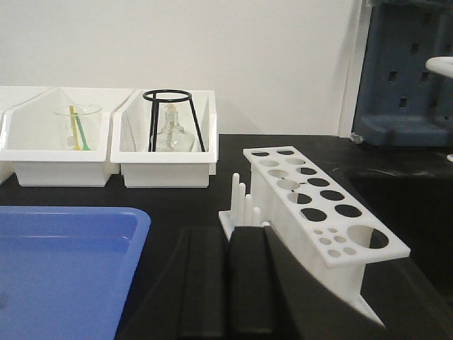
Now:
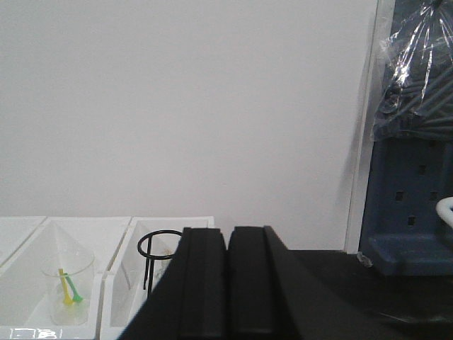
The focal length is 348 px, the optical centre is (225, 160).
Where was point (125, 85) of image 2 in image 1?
out of view
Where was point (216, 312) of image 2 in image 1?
on the gripper
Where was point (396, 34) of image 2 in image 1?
out of view
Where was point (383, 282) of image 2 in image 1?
[373, 152]
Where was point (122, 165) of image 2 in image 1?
[125, 42]
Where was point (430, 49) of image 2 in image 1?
out of view
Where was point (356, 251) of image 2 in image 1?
[349, 135]
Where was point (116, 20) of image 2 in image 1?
out of view
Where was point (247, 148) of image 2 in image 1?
[247, 26]
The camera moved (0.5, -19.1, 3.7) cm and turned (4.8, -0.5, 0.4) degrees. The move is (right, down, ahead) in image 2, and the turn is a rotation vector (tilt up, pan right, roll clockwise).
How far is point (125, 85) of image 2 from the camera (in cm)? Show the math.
In image 1: out of view, so can't triangulate
Estimated depth ≈ 65.6 cm
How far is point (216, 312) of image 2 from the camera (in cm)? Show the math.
In image 1: it moves with the camera, so can't triangulate
Estimated depth ≈ 7.4 cm
